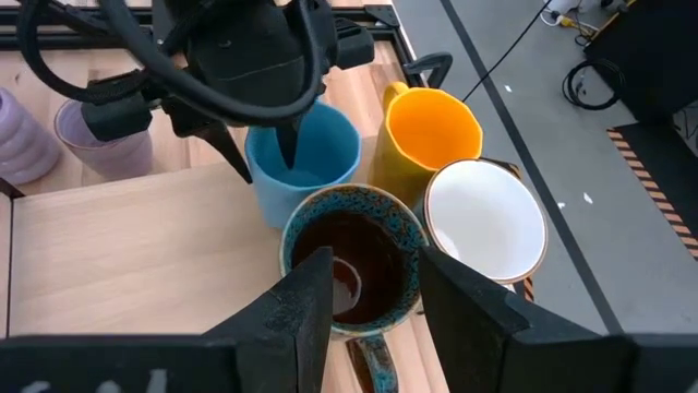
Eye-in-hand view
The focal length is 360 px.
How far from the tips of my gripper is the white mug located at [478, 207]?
Around 6.6 inches to the white mug located at [478, 207].
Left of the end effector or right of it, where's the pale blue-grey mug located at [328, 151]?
Going by the photo, left.
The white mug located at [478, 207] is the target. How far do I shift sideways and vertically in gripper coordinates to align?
To center the white mug located at [478, 207] on the tool axis, the gripper moves 3.3 inches right and 1.6 inches down.
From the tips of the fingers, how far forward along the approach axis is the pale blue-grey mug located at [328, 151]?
8.7 inches.
